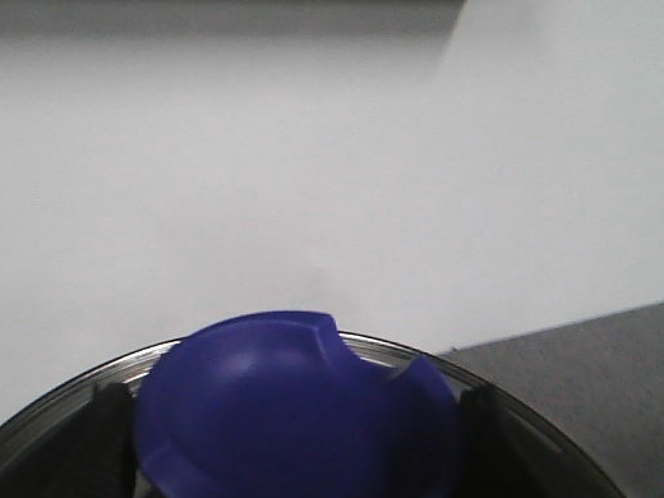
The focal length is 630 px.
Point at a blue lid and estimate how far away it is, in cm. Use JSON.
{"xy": [289, 445], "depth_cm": 12.0}
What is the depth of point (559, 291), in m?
0.563
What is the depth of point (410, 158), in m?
0.442
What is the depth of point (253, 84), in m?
0.380
